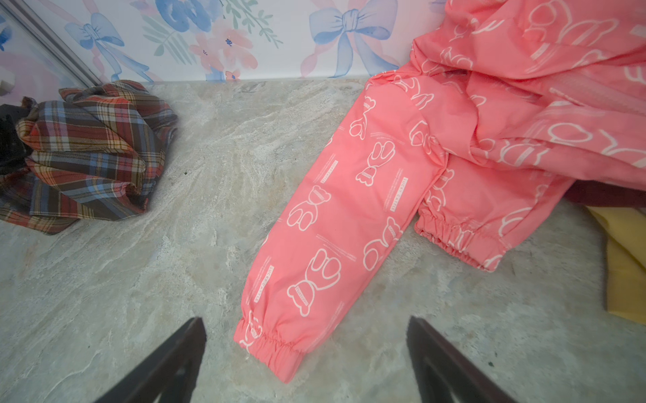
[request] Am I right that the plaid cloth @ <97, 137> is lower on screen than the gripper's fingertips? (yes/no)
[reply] No.
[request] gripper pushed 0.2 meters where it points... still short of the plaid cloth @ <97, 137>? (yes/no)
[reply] yes
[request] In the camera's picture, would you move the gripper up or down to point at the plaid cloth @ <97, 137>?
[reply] The gripper should go up.
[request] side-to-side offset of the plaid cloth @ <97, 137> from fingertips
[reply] 0.292 meters left or so.
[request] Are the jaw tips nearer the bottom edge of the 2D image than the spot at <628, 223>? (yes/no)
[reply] Yes.
